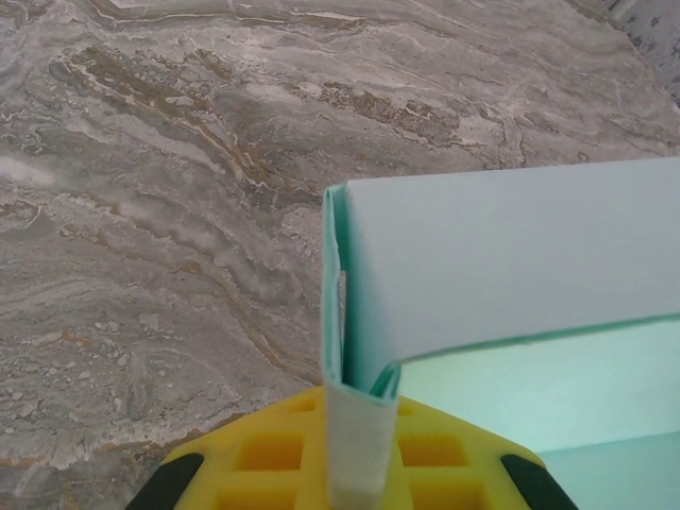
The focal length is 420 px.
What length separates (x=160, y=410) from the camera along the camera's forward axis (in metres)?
0.188

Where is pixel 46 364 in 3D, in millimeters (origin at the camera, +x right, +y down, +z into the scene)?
(-131, 48, 180)

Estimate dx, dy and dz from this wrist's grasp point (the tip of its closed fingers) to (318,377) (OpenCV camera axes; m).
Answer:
(-0.016, 0.029, 0.127)

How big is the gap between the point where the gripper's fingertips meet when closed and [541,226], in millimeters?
60

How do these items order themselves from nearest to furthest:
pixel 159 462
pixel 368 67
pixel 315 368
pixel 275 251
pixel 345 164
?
pixel 159 462
pixel 315 368
pixel 275 251
pixel 345 164
pixel 368 67

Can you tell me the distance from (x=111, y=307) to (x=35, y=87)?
139mm

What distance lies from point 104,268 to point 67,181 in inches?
2.12

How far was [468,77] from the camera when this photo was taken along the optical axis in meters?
0.384

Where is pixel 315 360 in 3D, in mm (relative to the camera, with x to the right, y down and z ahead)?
(-16, 56, 222)

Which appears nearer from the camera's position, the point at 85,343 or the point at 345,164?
the point at 85,343

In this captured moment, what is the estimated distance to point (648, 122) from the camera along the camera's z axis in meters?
0.470

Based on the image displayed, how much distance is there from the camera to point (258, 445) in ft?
0.230

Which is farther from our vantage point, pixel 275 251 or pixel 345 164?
pixel 345 164

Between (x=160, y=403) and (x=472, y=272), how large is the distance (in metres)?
0.165

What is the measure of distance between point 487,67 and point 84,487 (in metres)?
0.437

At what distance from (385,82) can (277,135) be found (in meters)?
0.117

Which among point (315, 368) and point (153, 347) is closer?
point (153, 347)

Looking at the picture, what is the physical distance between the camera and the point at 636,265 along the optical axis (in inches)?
3.43

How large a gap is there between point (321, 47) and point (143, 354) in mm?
263

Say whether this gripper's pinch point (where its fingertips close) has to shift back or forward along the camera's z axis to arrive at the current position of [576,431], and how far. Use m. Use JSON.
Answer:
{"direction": "forward", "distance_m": 0.072}

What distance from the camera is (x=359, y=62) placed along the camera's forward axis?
0.338m

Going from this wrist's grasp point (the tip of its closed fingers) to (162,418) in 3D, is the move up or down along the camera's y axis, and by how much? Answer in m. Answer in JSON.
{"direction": "down", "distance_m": 0.038}

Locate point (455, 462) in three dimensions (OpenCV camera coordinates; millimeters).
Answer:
(18, 33, 66)

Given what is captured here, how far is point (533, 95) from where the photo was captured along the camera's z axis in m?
0.410

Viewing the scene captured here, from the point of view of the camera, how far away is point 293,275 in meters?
0.239

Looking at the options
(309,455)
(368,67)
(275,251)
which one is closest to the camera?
(309,455)

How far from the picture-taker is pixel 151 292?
0.683 ft
